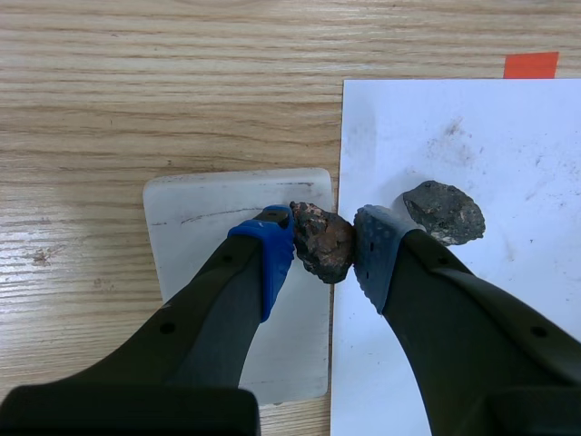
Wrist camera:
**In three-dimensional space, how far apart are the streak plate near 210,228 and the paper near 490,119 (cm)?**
10.9 centimeters

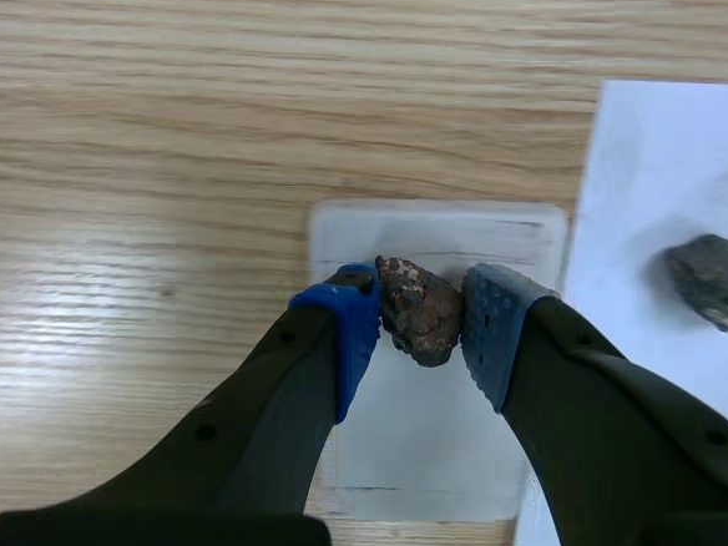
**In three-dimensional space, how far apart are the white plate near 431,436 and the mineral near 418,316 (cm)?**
3.8 centimeters

